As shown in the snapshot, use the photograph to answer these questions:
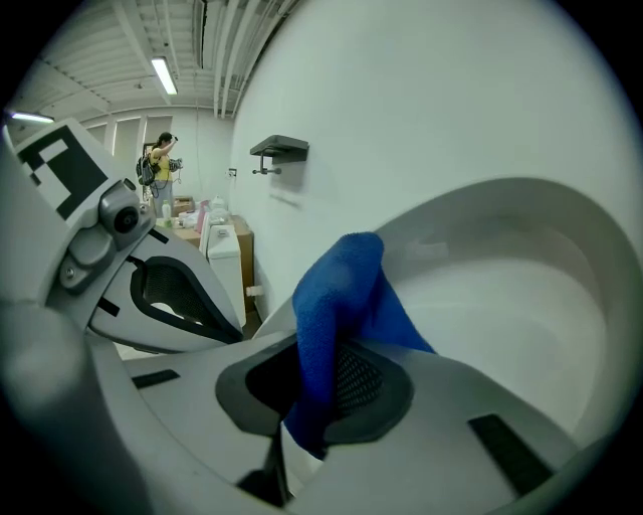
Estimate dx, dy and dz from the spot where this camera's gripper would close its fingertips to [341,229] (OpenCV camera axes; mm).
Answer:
(50, -105, 191)

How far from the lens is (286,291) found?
547 millimetres

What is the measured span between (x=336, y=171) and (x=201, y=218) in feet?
3.099

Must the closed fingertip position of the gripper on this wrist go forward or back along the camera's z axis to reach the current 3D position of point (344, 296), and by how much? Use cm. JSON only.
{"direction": "back", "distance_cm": 2.0}

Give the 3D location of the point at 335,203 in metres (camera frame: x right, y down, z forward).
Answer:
(0.032, -0.109, 0.305)

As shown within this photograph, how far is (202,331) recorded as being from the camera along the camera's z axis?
3.22 inches

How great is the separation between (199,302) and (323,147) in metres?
0.380

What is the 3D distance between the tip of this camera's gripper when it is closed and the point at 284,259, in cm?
44.7

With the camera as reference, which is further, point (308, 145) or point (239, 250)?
point (239, 250)

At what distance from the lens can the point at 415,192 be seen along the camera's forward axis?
17.4 centimetres

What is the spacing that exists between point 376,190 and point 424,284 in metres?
0.171

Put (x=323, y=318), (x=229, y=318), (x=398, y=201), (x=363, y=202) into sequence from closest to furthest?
(x=323, y=318)
(x=229, y=318)
(x=398, y=201)
(x=363, y=202)

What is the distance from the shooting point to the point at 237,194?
153.7 centimetres

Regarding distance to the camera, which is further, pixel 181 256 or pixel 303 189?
pixel 303 189

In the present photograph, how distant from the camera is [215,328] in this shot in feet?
0.308

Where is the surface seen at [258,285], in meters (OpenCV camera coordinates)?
(-0.388, 0.187, 0.921)

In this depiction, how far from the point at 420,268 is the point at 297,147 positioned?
1.319 feet

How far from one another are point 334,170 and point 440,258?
27.5 cm

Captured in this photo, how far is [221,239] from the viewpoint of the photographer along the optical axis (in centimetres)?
57.8

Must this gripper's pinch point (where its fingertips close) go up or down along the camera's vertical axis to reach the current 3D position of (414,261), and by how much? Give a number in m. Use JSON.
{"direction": "up", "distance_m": 0.049}

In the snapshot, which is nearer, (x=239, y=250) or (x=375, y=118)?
(x=375, y=118)

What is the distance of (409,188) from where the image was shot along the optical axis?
0.180 metres

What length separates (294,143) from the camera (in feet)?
1.104

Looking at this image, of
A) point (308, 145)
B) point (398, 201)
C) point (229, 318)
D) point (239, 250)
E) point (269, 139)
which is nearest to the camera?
point (229, 318)

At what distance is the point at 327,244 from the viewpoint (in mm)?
337

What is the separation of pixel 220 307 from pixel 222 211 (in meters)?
1.255

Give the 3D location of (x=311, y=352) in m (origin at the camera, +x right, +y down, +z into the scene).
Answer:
(-0.004, 0.054, 0.076)
